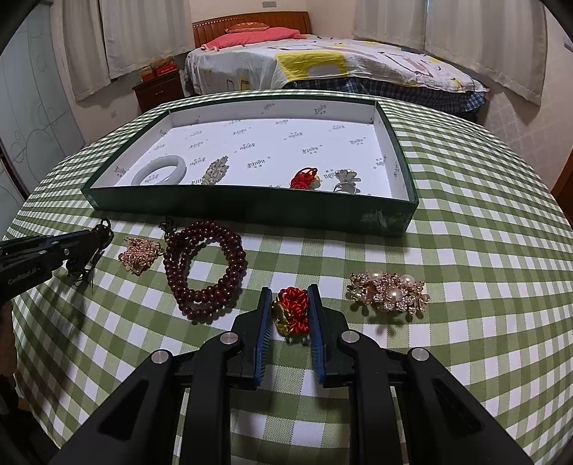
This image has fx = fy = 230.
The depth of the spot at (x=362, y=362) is 0.06 metres.
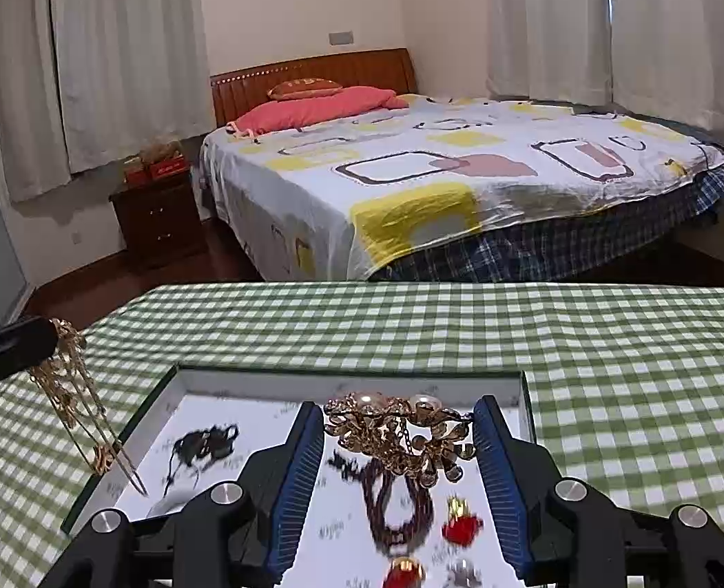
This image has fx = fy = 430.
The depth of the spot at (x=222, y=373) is 0.38 metres.
